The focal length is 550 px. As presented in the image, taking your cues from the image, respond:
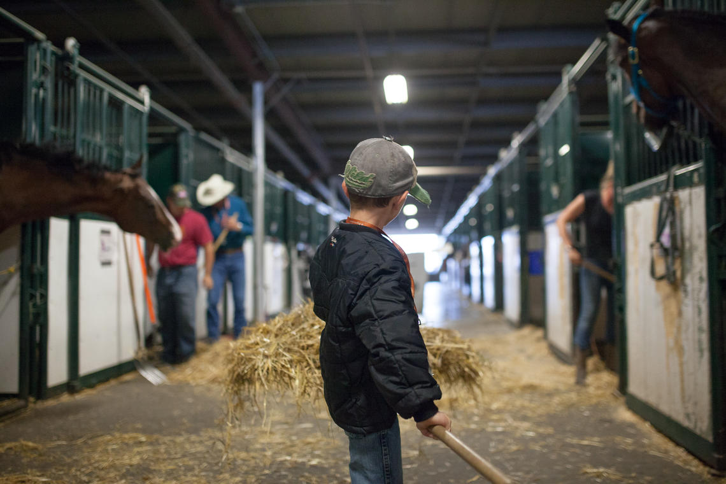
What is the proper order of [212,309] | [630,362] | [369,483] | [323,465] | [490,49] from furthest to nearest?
1. [490,49]
2. [212,309]
3. [630,362]
4. [323,465]
5. [369,483]

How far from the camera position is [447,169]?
1800cm

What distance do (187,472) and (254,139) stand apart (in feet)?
22.1

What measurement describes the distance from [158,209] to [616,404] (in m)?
3.96

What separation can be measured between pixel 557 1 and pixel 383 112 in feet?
18.0

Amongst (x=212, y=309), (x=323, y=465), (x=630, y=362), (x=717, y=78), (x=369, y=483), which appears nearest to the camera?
(x=369, y=483)

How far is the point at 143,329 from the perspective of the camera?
566cm

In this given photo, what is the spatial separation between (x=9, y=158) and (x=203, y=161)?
377cm

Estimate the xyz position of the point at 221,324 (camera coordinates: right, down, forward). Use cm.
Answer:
(-193, 113, 757)

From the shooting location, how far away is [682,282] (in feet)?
10.1

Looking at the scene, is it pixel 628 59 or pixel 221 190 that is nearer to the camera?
pixel 628 59

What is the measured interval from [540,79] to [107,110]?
8162 mm

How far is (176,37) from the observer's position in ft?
23.5

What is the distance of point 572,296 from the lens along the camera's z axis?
551 centimetres

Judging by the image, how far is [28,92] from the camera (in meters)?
4.05

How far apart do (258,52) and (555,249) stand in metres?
5.60

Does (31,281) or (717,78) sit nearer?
(717,78)

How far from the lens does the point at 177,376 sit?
5051mm

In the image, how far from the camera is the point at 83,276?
15.2 feet

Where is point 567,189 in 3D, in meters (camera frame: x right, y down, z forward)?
(2.15, -0.55, 5.81)

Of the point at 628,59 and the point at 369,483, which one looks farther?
the point at 628,59

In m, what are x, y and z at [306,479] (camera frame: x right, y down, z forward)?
(-0.27, 1.16, 2.69)

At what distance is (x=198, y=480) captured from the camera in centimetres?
263
